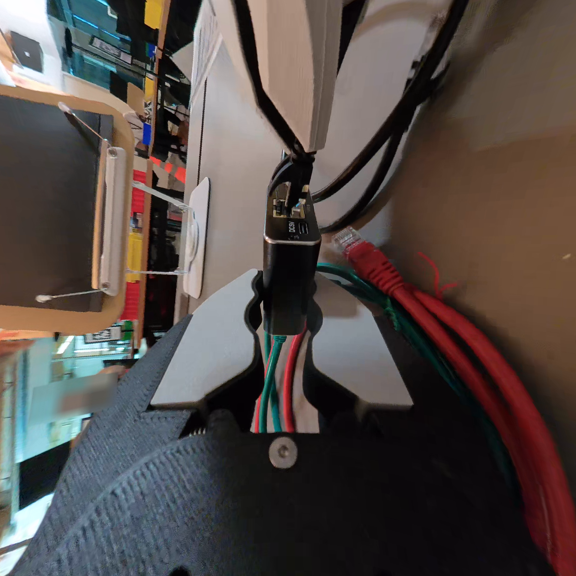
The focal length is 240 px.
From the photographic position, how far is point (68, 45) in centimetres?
424.2

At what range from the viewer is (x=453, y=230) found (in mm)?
102

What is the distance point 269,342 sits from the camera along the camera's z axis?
215 mm

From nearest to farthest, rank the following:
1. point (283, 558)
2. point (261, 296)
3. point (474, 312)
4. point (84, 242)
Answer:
point (283, 558) < point (474, 312) < point (261, 296) < point (84, 242)

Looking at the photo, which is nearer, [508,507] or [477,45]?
[508,507]

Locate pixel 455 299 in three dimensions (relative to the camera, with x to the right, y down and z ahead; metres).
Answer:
(0.069, 0.005, 0.100)

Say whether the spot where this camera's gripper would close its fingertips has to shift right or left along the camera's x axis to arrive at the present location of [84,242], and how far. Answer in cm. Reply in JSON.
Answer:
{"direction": "left", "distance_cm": 29.3}

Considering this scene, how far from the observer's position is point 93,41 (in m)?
2.045

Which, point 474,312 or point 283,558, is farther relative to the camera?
point 474,312

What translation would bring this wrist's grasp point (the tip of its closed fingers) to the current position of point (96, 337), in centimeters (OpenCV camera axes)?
(-183.2, 47.8, 216.5)

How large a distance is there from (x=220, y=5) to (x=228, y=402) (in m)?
0.126

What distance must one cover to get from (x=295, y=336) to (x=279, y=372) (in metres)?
0.048

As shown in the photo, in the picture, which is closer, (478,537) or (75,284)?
(478,537)

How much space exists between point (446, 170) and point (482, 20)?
0.057m

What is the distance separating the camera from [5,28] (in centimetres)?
438.0

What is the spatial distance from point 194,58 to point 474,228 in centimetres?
81.0

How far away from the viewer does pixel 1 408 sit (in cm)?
495.6

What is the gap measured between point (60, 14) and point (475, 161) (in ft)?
26.205

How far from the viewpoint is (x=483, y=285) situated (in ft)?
0.302

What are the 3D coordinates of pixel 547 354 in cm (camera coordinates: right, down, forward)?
(8.3, 2.1, 7.8)

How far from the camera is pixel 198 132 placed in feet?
1.784

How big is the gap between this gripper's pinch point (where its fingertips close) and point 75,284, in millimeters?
371

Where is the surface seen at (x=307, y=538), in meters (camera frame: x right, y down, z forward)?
(0.003, 0.041, 0.040)

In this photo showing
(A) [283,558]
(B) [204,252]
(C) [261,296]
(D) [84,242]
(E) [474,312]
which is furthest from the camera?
(B) [204,252]

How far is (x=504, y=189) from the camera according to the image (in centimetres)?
8.8

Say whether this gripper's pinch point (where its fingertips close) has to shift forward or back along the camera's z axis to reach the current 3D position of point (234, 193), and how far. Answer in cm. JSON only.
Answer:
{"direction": "forward", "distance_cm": 18.1}

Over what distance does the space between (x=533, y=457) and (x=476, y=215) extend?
0.266ft
